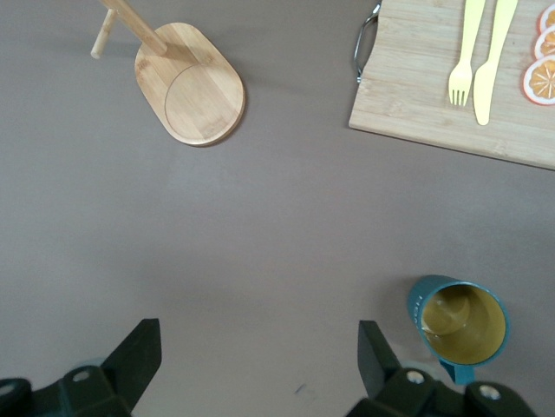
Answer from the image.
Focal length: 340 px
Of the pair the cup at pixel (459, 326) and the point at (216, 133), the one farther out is the point at (216, 133).
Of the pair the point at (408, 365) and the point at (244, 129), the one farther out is the point at (244, 129).
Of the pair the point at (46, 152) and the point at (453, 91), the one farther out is the point at (46, 152).
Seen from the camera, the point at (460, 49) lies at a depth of 43 cm.
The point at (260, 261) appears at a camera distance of 47 cm.
